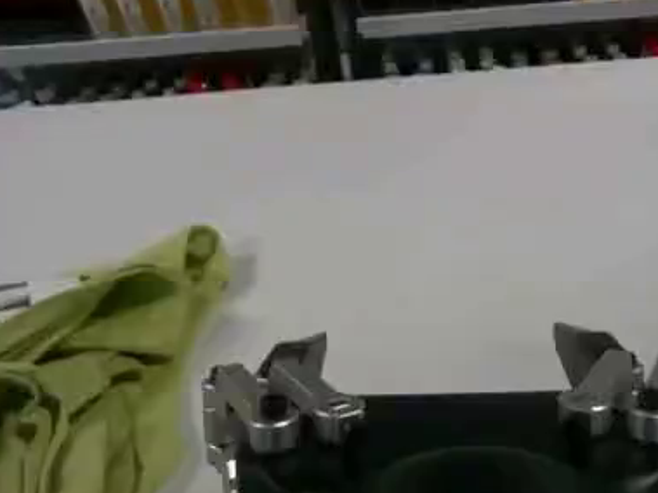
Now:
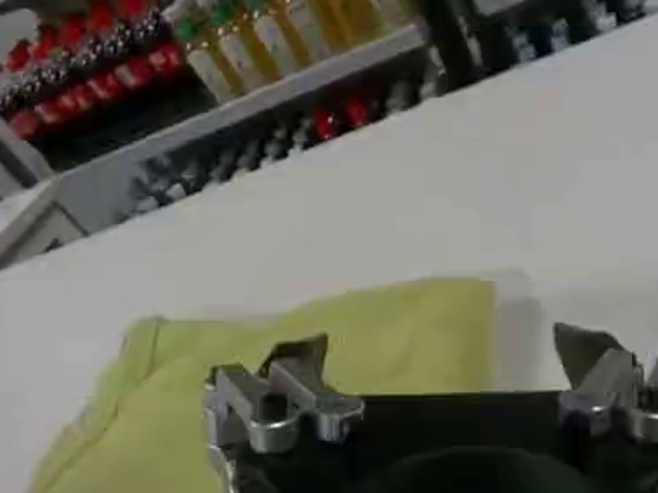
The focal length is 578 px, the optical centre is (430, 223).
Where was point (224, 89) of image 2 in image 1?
[104, 25]
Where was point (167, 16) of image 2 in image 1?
out of view
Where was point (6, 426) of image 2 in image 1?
out of view
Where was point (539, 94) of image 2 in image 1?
[360, 104]
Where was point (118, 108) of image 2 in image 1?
out of view
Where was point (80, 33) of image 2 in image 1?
out of view
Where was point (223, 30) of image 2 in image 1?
out of view
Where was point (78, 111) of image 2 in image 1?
out of view
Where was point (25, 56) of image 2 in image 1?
out of view
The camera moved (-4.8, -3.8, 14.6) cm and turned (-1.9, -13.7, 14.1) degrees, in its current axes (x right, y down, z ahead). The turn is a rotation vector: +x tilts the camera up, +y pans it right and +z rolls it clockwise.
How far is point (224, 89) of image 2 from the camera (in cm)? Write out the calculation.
Same point in image 1: (104, 25)
Lens distortion: small
With the camera's turn undone = (104, 25) rotated by (1.9, 13.7, -14.1) degrees = (229, 87)
Parallax in x = 229 - 224 = 5 px, too small to triangulate
Estimated depth: about 108.6 cm
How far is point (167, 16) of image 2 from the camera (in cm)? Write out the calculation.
Same point in image 1: out of view, so can't triangulate
Estimated depth: about 101.9 cm
